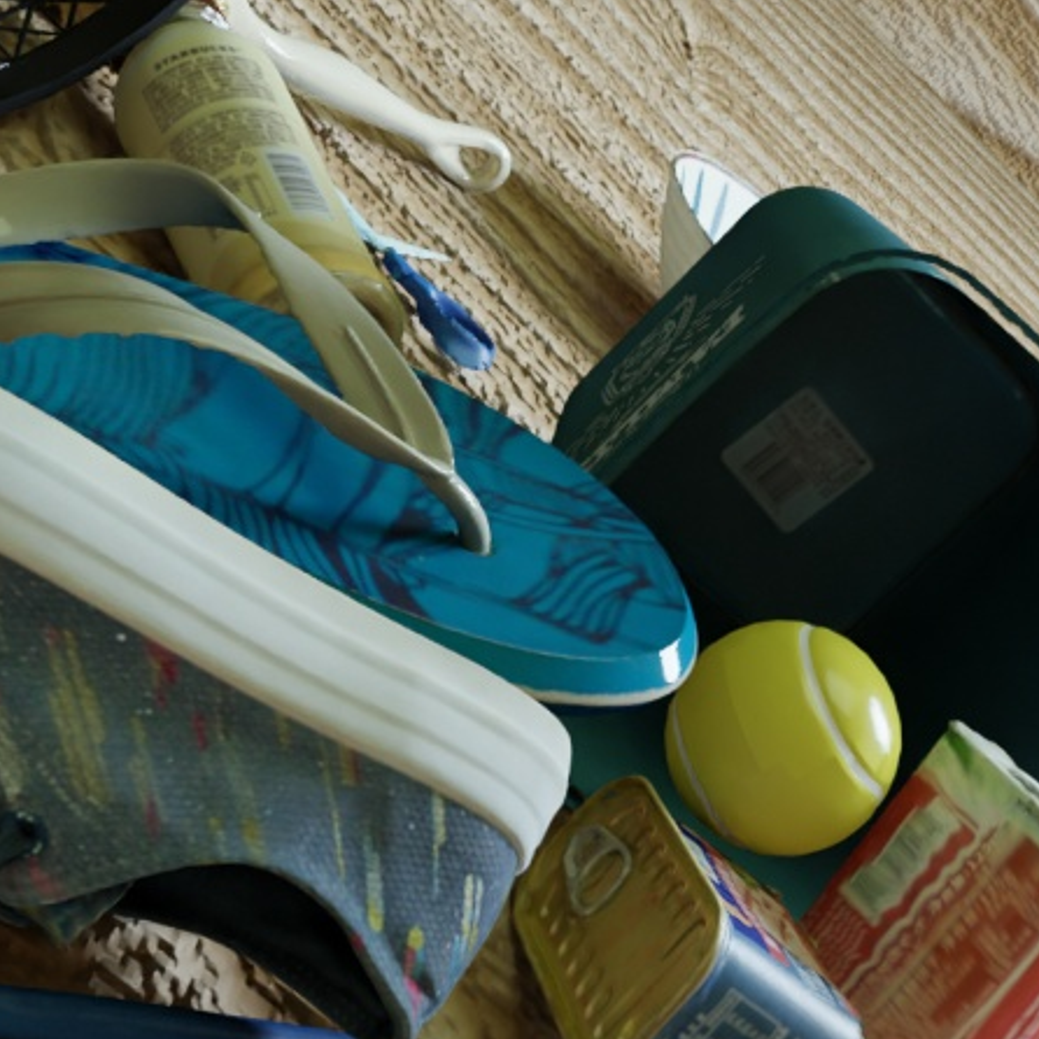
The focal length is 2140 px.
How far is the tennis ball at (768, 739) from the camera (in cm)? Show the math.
Endpoints: (663, 739), (901, 739)
Actual size ≈ 6.6 cm
Size in the image = 901 - 663 = 238 px
Distance = focal length * actual size / size in the image = 2140 * 6.6 / 238 = 59.3 cm
